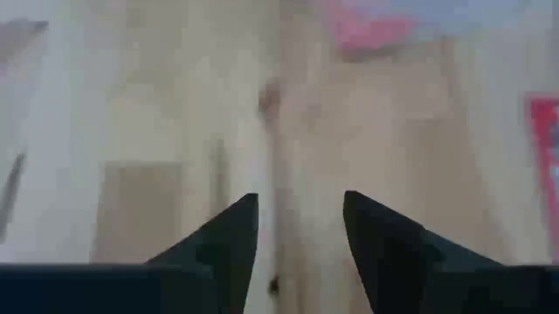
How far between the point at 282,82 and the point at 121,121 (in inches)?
3.58

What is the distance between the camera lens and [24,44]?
0.165 metres

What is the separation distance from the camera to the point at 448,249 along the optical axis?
0.063m

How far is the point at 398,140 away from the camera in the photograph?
0.518 feet

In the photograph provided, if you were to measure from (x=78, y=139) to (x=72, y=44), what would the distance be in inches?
2.51

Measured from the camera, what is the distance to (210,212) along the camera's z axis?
5.45 inches

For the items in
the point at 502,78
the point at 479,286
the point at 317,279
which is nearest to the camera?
the point at 479,286

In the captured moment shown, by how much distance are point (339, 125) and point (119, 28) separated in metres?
0.145

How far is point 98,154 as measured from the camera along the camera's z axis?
14.5cm

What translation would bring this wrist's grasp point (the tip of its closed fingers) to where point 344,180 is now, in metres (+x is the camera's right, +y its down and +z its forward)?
(0.023, -0.006, 0.040)

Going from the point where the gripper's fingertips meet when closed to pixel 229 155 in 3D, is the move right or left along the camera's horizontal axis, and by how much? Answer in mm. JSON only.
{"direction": "left", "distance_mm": 37}

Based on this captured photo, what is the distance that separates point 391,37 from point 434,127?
0.064m

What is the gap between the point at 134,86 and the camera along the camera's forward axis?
15.9 centimetres

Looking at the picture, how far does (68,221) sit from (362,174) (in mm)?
148

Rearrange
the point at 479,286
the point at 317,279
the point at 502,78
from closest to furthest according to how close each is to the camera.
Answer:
1. the point at 479,286
2. the point at 317,279
3. the point at 502,78

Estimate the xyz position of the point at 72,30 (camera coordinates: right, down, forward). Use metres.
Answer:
(-0.126, -0.078, 0.170)

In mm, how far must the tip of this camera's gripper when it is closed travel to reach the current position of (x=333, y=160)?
50

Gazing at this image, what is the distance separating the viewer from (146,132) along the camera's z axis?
15.0 centimetres

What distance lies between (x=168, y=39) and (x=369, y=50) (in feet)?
0.406

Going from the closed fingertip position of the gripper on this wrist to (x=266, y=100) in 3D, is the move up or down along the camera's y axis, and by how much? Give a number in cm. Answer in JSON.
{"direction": "up", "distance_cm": 5.1}

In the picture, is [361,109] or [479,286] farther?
[361,109]

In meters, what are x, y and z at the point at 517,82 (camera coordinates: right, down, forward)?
(0.148, -0.047, 0.174)

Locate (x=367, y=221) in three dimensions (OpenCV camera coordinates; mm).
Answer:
(27, 19, 86)

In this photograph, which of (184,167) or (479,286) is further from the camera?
(184,167)

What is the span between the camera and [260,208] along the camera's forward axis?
0.141 metres

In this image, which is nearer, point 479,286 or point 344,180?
point 479,286

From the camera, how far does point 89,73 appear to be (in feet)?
0.525
